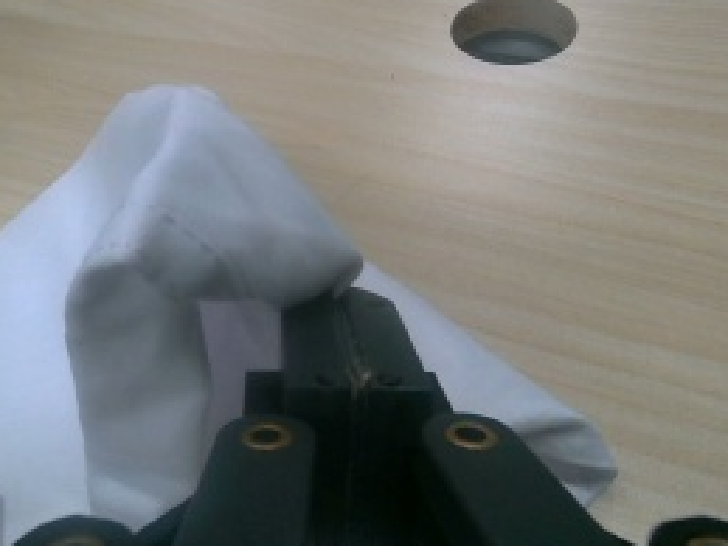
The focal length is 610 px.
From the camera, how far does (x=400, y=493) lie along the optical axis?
0.08 m

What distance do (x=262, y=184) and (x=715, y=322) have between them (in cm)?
13.5

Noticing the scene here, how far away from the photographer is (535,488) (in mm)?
64

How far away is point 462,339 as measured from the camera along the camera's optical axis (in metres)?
0.18

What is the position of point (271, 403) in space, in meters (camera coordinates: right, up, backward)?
(-0.013, -0.018, -0.083)

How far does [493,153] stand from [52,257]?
0.520 ft

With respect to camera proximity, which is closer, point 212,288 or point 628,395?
point 212,288

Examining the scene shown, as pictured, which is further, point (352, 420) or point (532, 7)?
point (532, 7)

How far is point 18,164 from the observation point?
0.24m

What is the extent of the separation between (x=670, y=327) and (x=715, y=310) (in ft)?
0.05

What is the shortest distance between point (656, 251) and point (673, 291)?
0.56 inches

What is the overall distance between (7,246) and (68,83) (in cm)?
10.6

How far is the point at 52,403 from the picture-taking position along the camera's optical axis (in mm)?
168

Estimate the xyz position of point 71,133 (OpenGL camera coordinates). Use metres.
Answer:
(-0.126, 0.061, -0.251)

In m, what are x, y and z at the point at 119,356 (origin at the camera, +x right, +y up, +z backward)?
(-0.042, -0.014, -0.099)

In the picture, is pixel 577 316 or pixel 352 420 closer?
pixel 352 420

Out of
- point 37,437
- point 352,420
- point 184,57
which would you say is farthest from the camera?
point 184,57

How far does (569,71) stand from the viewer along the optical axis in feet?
0.82

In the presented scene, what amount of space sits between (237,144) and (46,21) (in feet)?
0.81

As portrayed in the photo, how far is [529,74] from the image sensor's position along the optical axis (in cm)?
25.1

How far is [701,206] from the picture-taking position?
8.20 inches

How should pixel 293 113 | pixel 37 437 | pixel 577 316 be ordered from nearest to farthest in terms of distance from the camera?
1. pixel 37 437
2. pixel 577 316
3. pixel 293 113

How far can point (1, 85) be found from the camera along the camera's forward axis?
276 millimetres
